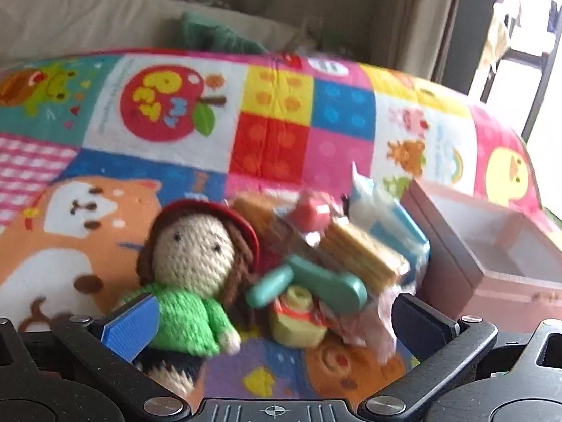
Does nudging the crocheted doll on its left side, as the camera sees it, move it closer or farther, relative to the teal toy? closer
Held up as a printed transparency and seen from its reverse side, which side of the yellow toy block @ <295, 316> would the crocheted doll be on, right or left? right
